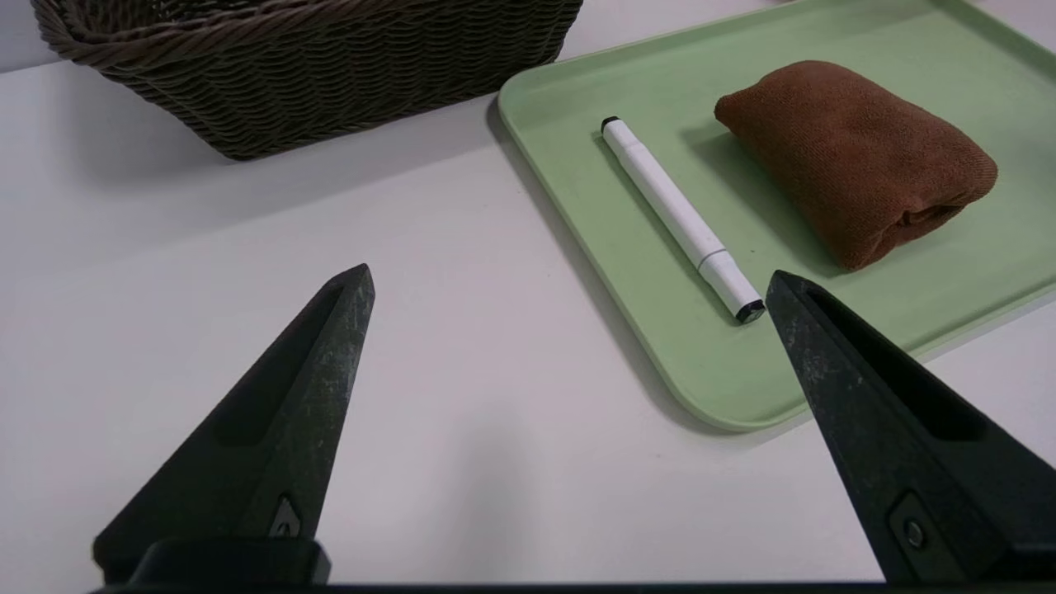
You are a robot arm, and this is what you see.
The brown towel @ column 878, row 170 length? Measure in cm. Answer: It's about 11.6 centimetres long.
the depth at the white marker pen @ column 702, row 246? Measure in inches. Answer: Close to 10.6 inches.
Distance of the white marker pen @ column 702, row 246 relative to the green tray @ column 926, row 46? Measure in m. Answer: Straight line: 0.288 metres.
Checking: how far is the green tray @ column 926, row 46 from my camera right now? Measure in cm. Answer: Roughly 39.0 centimetres.
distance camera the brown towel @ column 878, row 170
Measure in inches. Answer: 10.0 inches from the camera.
